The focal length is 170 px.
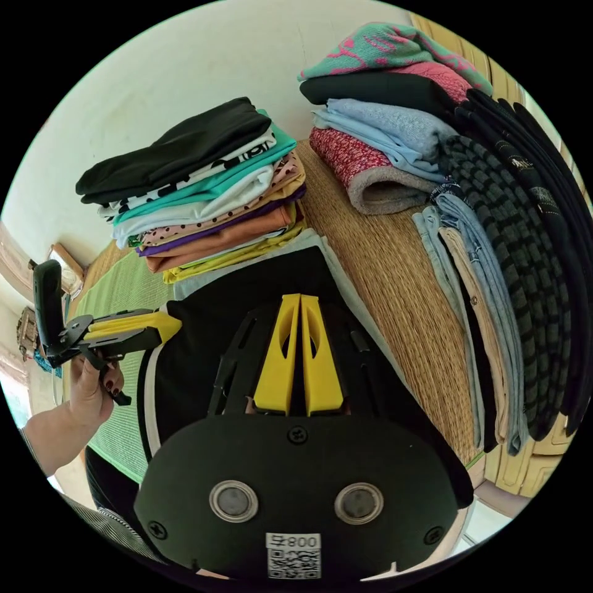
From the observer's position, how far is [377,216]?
0.894 feet

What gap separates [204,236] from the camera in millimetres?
230

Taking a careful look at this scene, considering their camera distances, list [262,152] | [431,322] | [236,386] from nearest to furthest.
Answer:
[236,386] → [262,152] → [431,322]

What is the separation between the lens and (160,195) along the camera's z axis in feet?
0.490

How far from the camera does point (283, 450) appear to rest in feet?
0.132

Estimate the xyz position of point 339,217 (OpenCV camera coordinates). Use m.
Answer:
(0.069, -0.149, 0.283)

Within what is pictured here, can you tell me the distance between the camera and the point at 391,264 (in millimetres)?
236

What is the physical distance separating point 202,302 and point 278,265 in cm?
10.0

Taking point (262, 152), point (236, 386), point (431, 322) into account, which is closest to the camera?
point (236, 386)

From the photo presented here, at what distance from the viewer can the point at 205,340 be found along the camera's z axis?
0.569 feet

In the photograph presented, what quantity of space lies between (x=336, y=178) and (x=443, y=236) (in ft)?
0.852

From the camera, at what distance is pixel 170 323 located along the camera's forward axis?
171 millimetres

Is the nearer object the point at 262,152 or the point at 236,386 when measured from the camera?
the point at 236,386

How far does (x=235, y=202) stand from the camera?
0.186m

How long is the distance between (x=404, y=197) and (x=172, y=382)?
0.453 meters

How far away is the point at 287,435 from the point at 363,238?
278mm

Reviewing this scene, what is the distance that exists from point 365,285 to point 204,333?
0.213m

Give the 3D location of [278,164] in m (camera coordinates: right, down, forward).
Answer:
(-0.025, -0.155, 0.161)

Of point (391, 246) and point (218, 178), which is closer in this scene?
point (218, 178)

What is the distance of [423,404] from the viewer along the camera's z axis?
0.527 ft

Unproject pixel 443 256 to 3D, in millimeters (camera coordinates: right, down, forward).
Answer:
(207, -65, 196)

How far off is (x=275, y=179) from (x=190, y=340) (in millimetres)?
207

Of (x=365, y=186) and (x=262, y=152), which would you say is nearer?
(x=262, y=152)
